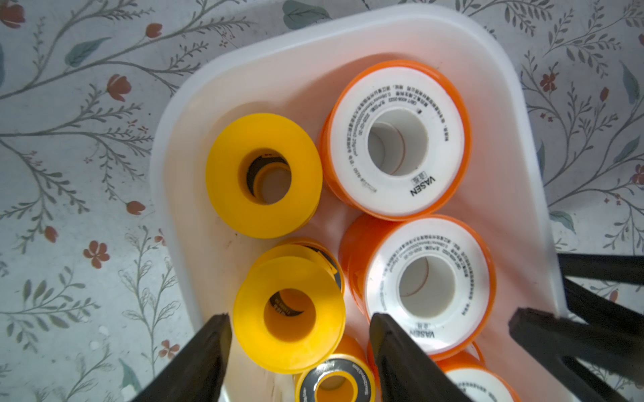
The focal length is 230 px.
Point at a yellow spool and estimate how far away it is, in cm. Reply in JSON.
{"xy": [289, 351], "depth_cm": 10.7}
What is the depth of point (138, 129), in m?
0.149
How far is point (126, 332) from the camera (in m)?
0.157
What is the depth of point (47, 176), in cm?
14.8
